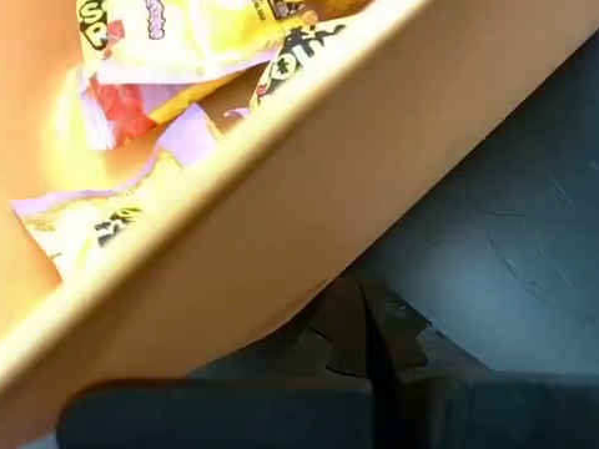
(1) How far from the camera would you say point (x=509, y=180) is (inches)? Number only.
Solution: 5.4
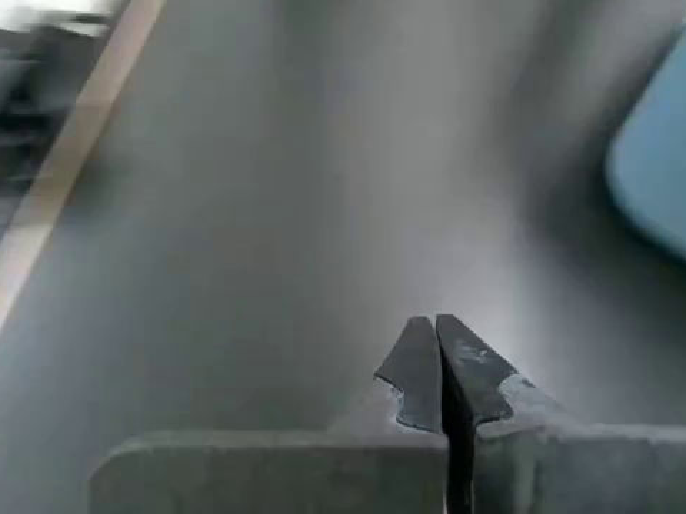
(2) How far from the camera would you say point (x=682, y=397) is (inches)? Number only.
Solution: 8.2
